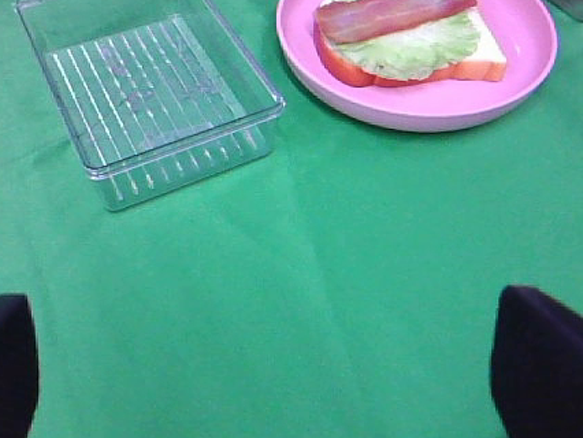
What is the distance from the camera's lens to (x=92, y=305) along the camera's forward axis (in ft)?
1.30

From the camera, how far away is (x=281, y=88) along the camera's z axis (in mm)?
508

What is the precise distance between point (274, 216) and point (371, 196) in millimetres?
67

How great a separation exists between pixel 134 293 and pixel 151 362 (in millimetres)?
44

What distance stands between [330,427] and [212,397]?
6.4cm

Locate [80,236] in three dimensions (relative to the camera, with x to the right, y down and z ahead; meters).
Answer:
(-0.133, 0.011, 0.424)

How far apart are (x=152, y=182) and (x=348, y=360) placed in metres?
0.17

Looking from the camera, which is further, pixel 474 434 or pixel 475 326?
pixel 475 326

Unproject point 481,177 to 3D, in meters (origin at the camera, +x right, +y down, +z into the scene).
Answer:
(0.128, -0.029, 0.465)

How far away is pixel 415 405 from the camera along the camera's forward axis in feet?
1.23

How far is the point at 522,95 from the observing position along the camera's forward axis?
1.534 ft

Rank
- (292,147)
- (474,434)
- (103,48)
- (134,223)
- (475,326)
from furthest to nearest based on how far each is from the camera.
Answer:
(103,48) → (292,147) → (134,223) → (475,326) → (474,434)

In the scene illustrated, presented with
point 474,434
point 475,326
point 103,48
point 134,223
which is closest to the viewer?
point 474,434

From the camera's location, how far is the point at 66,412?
36.2 centimetres

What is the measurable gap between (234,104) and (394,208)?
14.2 centimetres

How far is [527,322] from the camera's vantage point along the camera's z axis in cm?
11.0

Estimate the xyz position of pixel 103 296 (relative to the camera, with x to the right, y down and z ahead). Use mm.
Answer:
(-111, 45, 401)

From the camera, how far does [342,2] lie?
0.52 meters

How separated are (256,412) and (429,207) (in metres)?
0.17

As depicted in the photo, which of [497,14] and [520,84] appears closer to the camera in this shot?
[520,84]

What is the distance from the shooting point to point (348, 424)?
1.199ft

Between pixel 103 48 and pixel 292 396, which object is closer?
pixel 292 396

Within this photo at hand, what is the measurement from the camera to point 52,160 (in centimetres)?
45.8
